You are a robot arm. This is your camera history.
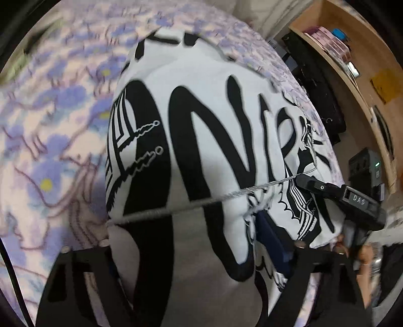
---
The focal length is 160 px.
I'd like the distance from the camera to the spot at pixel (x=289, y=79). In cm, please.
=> 40.6 centimetres
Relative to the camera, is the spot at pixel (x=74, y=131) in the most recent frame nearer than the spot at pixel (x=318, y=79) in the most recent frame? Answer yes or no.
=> yes
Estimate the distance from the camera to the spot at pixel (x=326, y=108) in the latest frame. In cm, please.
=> 58.8 centimetres
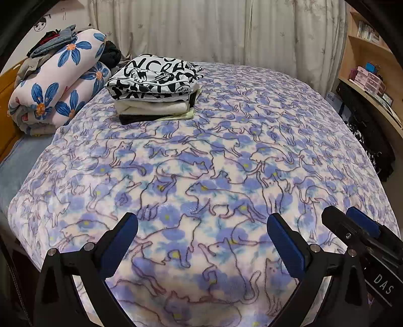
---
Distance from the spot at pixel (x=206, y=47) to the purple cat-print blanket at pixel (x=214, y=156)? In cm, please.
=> 123.1 centimetres
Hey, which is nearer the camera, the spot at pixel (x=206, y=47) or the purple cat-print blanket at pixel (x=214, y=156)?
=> the purple cat-print blanket at pixel (x=214, y=156)
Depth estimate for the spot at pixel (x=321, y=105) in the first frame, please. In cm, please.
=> 61.0 centimetres
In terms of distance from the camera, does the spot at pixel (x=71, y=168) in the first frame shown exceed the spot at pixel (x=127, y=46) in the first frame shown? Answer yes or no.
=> no
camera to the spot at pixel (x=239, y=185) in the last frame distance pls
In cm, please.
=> 32.7 centimetres
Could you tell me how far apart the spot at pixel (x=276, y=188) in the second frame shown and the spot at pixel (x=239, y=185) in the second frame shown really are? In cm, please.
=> 9.0 centimetres
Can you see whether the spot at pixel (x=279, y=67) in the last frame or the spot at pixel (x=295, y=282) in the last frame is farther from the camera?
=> the spot at pixel (x=279, y=67) in the last frame
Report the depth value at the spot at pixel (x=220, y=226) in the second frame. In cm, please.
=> 26.0 centimetres
